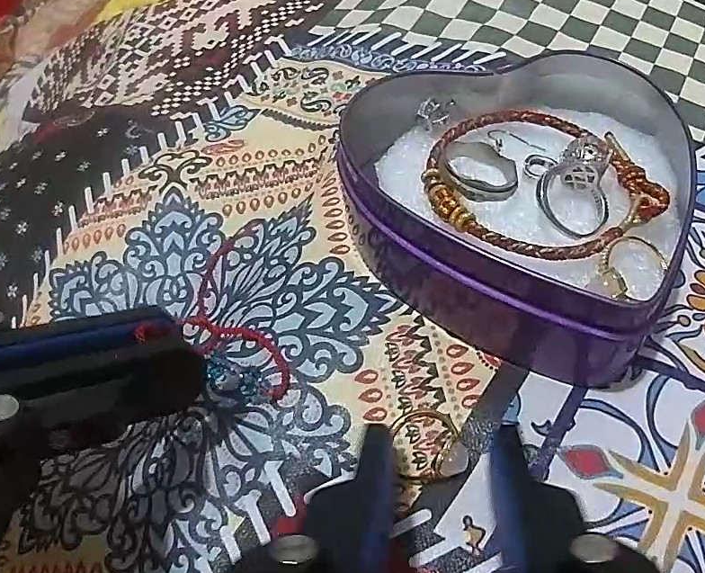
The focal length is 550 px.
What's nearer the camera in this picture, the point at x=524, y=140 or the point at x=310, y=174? the point at x=524, y=140
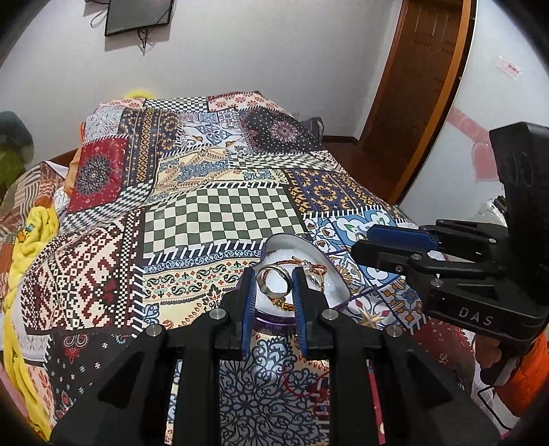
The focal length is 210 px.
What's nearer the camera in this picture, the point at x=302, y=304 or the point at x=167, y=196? the point at x=302, y=304
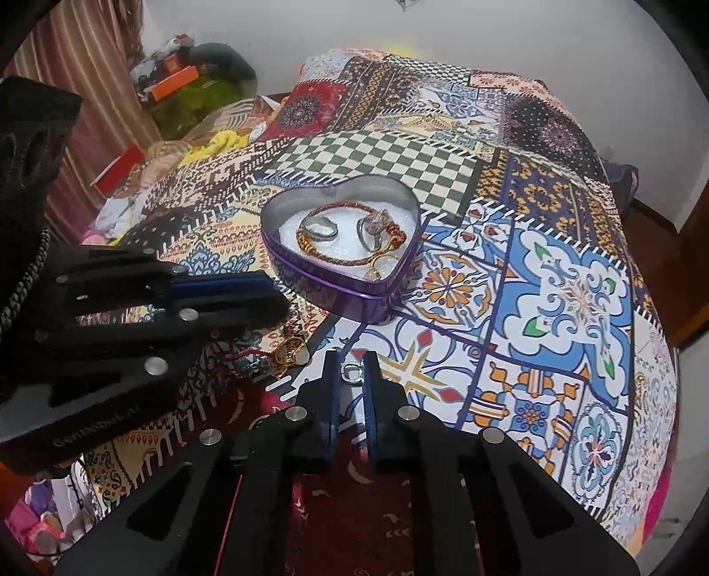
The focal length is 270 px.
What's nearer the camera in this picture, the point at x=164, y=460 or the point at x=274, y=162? the point at x=164, y=460
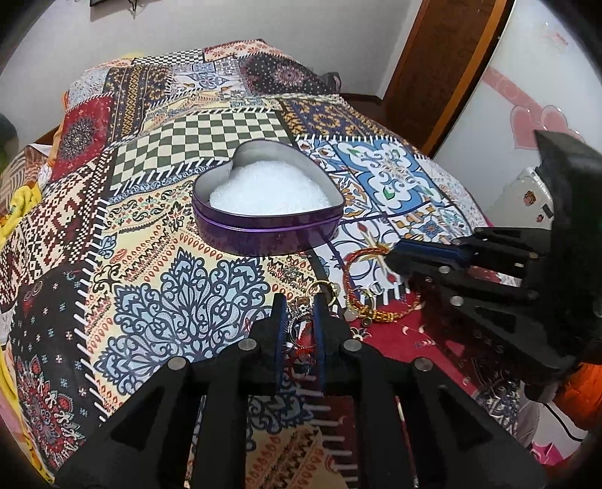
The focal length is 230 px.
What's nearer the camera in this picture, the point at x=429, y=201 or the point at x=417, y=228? the point at x=417, y=228
